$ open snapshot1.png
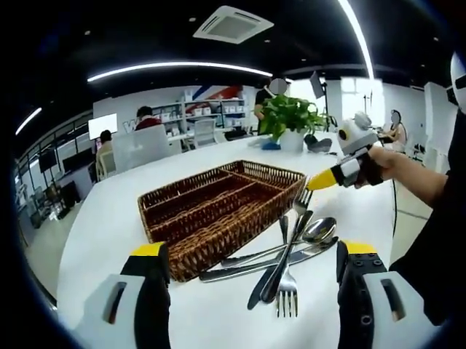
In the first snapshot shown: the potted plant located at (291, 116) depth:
659mm
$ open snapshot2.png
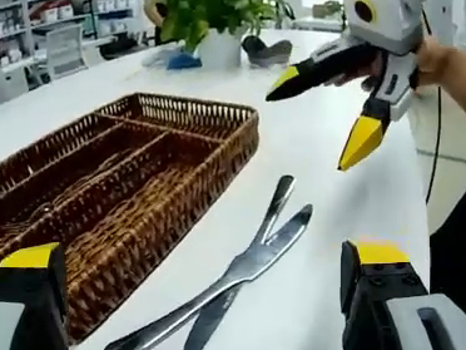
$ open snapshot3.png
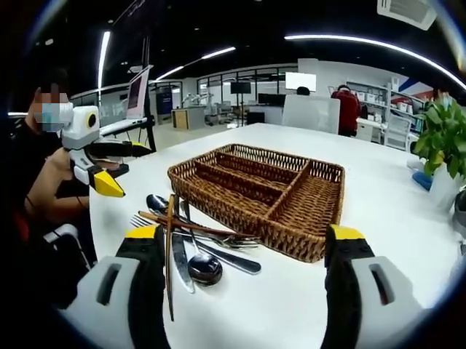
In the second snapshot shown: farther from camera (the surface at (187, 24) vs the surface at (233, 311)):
The surface at (187, 24)
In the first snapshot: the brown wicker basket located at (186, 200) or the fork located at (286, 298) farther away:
The brown wicker basket
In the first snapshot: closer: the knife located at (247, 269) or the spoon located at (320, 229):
The knife
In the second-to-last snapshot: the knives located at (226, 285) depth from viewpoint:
202mm
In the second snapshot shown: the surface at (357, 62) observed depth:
243mm
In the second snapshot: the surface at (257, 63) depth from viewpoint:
755mm
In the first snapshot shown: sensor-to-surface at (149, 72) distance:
2658mm
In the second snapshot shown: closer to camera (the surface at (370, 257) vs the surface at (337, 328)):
The surface at (370, 257)
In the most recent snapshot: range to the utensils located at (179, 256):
175mm
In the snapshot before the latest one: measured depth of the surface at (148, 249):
198mm
